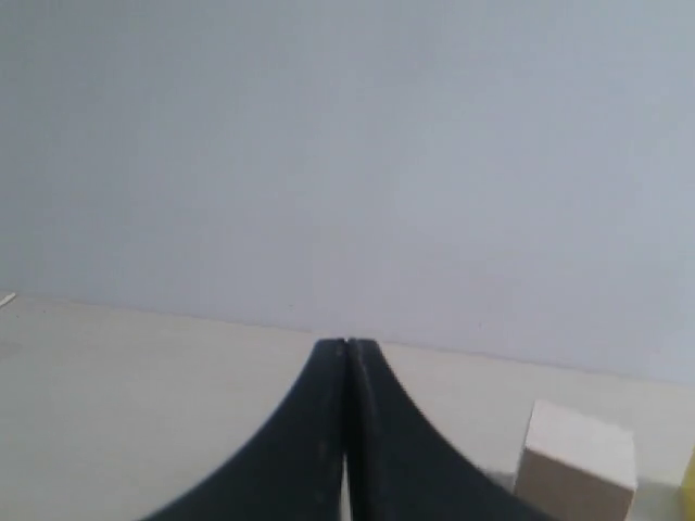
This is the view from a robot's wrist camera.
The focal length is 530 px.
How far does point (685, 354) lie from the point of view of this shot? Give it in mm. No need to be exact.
That's 737 mm.
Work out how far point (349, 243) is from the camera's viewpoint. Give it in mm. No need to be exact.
About 684 mm.
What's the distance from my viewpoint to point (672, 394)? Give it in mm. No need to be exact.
The camera is 699 mm from point (672, 394).
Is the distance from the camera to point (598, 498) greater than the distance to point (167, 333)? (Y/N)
N.
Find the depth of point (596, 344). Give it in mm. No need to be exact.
730 mm.
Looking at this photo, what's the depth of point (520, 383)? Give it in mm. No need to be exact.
It's roughly 664 mm from the lens.
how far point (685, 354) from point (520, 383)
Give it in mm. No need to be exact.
roughly 259 mm
